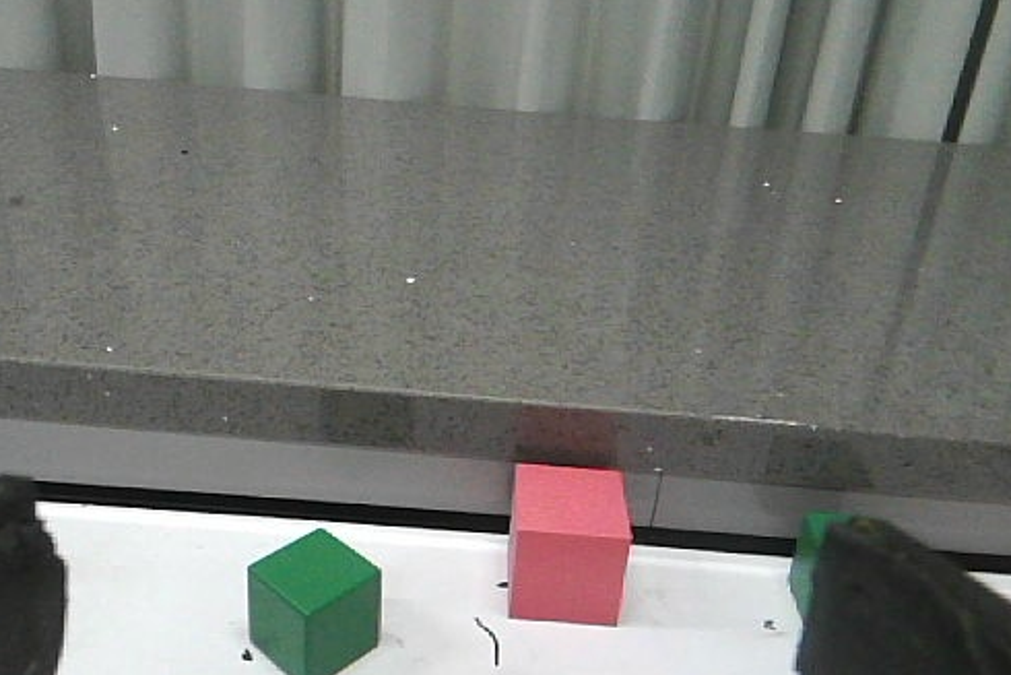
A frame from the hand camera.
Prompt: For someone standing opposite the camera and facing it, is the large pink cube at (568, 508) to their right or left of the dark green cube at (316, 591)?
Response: left

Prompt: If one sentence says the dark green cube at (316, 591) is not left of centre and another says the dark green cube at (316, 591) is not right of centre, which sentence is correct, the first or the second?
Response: the second

